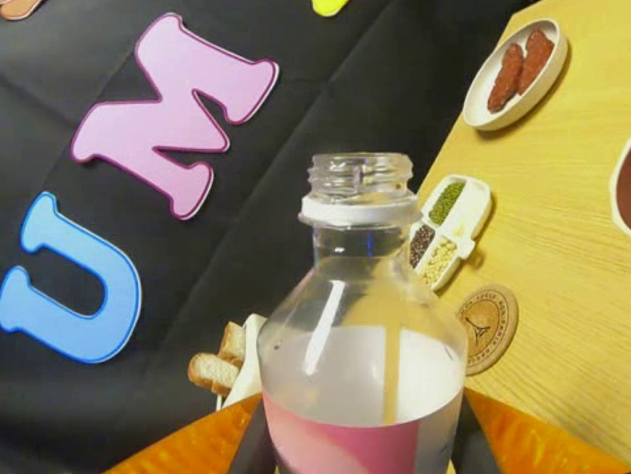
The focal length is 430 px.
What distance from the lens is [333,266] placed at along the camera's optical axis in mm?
111

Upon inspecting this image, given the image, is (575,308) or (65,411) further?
(65,411)

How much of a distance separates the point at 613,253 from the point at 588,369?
0.113 metres

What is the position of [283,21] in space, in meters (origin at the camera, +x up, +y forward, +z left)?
(0.484, 0.753, 0.077)

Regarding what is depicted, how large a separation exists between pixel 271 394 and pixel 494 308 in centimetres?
33.1

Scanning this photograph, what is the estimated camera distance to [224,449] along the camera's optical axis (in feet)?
0.355

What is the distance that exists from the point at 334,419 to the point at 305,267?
0.680 meters

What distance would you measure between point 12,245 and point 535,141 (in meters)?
0.914

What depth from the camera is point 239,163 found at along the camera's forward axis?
2.478 feet

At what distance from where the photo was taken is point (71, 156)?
708 millimetres

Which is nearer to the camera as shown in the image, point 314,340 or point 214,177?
point 314,340

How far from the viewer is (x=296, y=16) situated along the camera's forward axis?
2.482 ft

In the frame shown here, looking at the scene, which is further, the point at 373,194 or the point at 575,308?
the point at 575,308

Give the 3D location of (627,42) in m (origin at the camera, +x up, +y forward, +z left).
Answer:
(0.271, 0.369, -0.371)

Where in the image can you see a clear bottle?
(366, 361)

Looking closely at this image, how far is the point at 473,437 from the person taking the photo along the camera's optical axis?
10.8 cm

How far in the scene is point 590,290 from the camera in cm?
29.5

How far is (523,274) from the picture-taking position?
0.381m

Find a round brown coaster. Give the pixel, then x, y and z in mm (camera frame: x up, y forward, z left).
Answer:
[489,328], at (-102, 379, -164)
